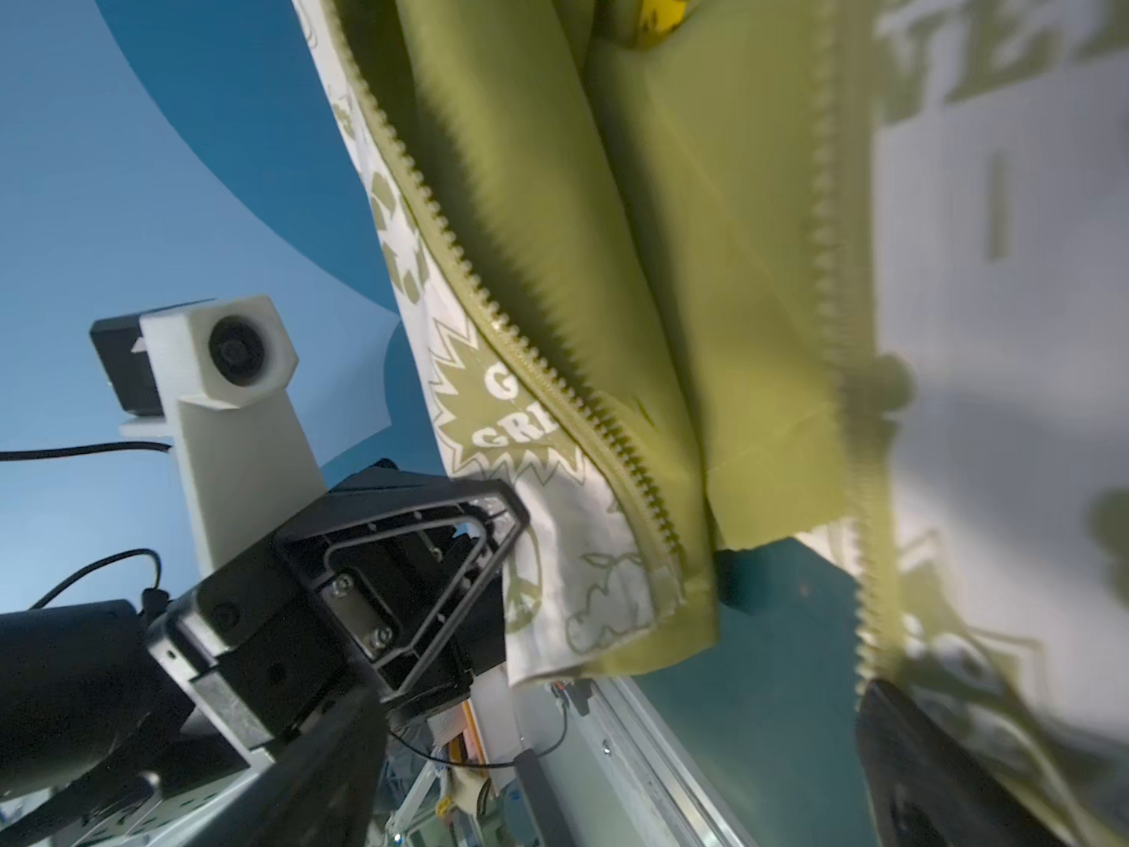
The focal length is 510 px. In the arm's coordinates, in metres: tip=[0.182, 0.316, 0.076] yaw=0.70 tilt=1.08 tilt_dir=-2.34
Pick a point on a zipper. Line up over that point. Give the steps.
Zipper: at (576, 407)
Where the gripper would land: (838, 573)
Offset right in the picture ~ -0.051 m
Offset up in the picture ~ 0.029 m
Picture right, in the arm's axes = (cos(yaw), sin(yaw)) = (cos(0.70), sin(0.70)) = (0.765, 0.644)
Picture up, in the arm's axes = (-sin(yaw), cos(yaw)) = (-0.644, 0.765)
Move = offset right * picture right + offset up * picture up = -0.051 * (0.765, 0.644) + 0.029 * (-0.644, 0.765) = (-0.058, -0.011) m
New position = tip + move = (0.182, 0.316) + (-0.058, -0.011) = (0.124, 0.305) m
Length of the move = sqrt((-0.058)**2 + (-0.011)**2) = 0.059 m
Already lined up (within 0.02 m)? 0.059 >= 0.02, so no
